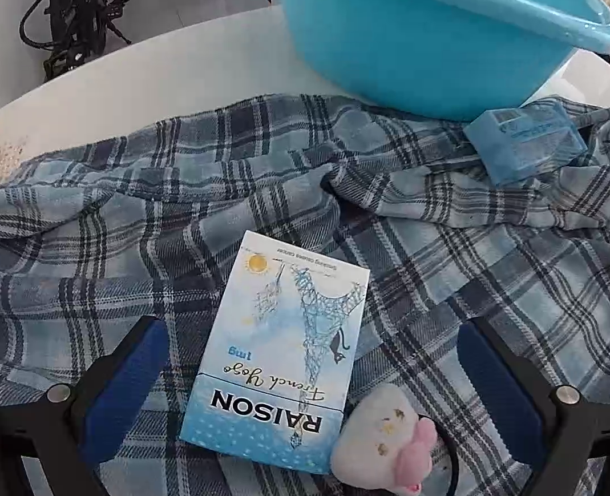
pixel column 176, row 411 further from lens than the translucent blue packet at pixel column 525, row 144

No

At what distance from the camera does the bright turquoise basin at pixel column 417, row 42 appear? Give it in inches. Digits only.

6

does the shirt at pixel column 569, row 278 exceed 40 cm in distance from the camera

No

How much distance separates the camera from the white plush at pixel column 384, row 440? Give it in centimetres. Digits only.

11

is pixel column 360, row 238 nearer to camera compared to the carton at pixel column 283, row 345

No

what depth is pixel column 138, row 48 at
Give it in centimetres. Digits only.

27

